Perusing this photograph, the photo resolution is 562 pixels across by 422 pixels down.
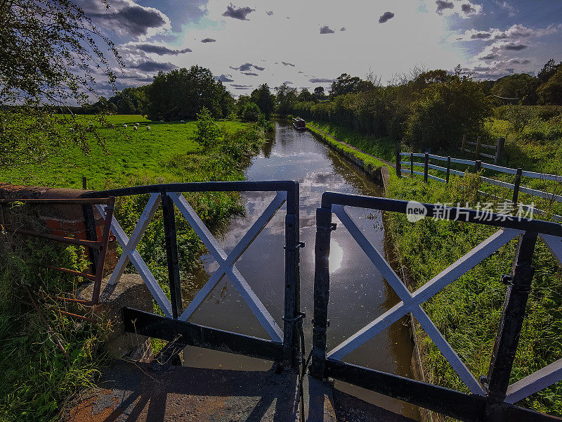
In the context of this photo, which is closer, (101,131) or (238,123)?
(101,131)

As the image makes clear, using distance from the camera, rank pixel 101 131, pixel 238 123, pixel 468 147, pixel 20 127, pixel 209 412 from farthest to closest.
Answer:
pixel 238 123 > pixel 101 131 > pixel 468 147 > pixel 20 127 > pixel 209 412

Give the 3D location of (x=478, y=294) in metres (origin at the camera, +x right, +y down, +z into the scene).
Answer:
(2.95, 1.25, 4.51)

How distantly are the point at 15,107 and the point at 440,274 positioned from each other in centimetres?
560

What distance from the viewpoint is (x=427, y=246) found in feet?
21.3

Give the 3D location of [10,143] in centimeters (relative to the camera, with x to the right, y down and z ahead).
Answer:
(-382, -96, 425)

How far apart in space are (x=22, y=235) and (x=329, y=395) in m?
3.40

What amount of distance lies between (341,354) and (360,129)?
29.1 metres

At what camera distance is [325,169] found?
1934 cm

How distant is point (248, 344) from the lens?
2461 mm

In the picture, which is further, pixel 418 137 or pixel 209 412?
pixel 418 137

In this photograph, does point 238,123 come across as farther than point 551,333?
Yes

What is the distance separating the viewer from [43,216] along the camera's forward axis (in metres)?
3.06

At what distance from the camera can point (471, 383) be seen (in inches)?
73.0

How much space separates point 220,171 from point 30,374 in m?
12.9

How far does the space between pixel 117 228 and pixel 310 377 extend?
2166 mm

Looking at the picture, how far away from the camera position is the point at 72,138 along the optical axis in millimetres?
4621

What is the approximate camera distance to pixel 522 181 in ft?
32.4

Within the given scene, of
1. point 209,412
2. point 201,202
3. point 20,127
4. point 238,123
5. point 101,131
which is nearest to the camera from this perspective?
point 209,412

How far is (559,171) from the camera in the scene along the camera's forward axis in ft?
33.3

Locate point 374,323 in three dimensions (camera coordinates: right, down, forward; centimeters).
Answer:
(64, 76, 205)

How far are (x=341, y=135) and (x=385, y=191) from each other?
20621 millimetres

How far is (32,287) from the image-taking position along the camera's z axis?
2824 millimetres
